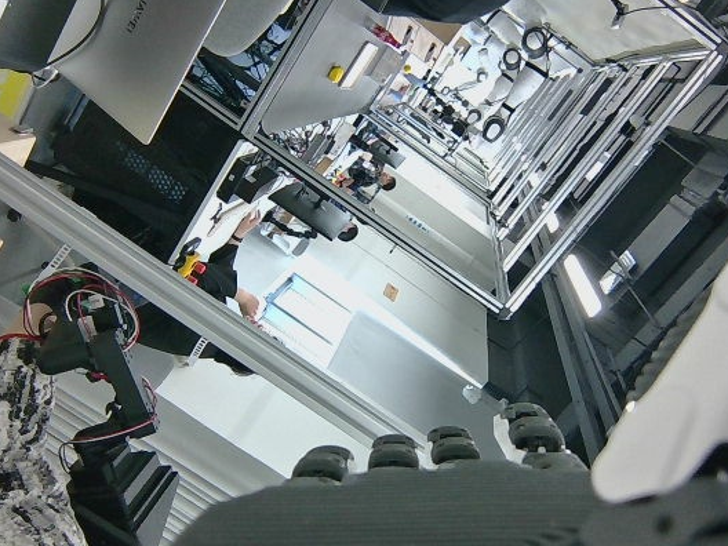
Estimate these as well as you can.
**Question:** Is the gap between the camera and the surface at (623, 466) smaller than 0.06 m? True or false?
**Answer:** False.

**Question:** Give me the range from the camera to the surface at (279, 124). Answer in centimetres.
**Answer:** Estimated at 260.1 cm.

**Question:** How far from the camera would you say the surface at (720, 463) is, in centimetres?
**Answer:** The surface at (720, 463) sits about 11.8 cm away.

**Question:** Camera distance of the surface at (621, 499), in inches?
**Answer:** Around 5.0 in.

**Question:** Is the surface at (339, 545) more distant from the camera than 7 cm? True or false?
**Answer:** True.

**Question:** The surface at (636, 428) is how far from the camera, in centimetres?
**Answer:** About 13.0 cm from the camera.

